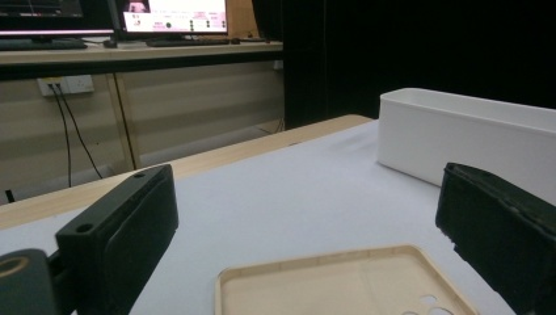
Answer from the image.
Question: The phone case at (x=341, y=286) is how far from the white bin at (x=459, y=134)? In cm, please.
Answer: 21.1

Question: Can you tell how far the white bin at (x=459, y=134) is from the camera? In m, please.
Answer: 0.304

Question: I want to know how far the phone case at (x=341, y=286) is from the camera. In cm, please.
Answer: 21.4

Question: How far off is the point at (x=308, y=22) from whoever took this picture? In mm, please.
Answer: 1279

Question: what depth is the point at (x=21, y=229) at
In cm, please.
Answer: 26.6

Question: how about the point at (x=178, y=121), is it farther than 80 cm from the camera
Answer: Yes

